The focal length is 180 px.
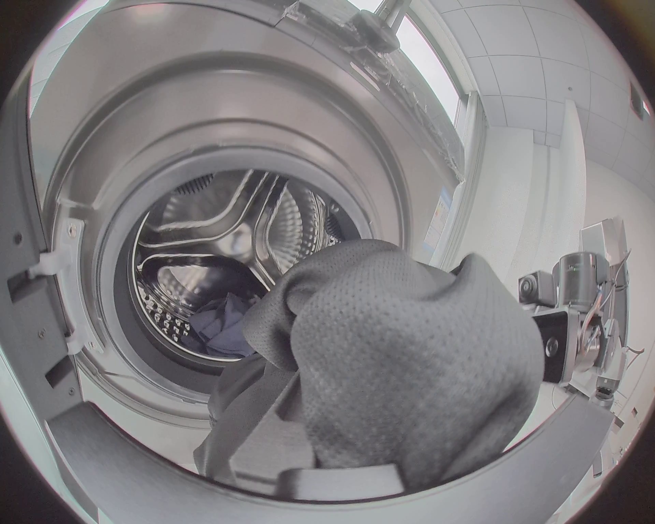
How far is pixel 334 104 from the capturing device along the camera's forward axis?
0.126 m

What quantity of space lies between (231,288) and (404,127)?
475 mm

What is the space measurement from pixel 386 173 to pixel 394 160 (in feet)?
0.061

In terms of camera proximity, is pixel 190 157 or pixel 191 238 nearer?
pixel 190 157

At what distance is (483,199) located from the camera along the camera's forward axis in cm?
170.3

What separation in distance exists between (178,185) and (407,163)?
0.230 meters

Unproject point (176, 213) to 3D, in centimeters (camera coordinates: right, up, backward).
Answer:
(-31.9, 10.1, -29.8)

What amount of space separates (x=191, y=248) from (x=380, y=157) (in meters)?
0.408

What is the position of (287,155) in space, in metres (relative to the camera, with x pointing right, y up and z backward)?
(-0.031, 0.083, -0.125)

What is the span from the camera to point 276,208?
0.418 metres

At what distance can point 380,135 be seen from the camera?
0.512 ft

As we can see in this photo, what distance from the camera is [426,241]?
0.274 metres

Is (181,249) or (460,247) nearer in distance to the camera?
(181,249)

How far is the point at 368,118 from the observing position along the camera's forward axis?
14.2cm

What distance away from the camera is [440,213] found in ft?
0.891

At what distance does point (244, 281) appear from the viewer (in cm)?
43.4

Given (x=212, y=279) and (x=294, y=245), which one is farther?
(x=294, y=245)

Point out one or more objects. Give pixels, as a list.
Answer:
- garment [409,354]
